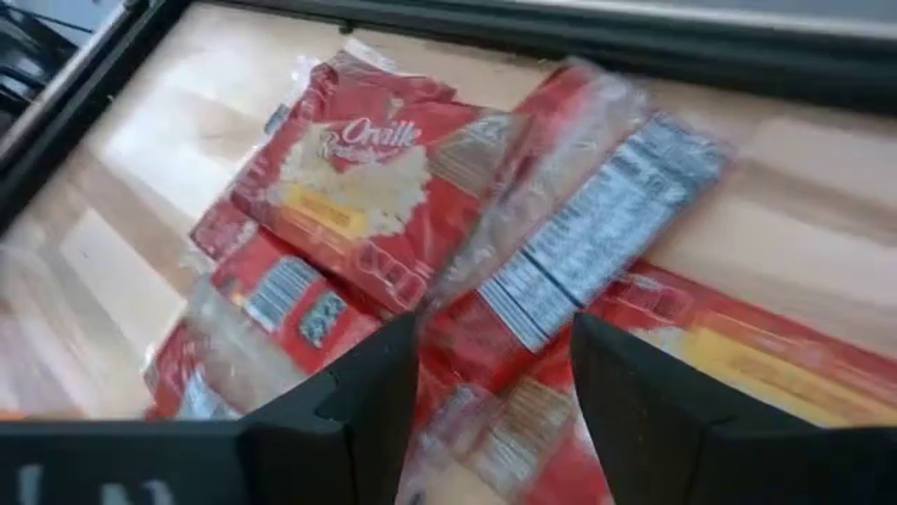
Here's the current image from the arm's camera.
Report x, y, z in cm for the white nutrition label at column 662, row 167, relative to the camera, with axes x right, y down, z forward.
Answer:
(8.4, -3.5, 18.2)
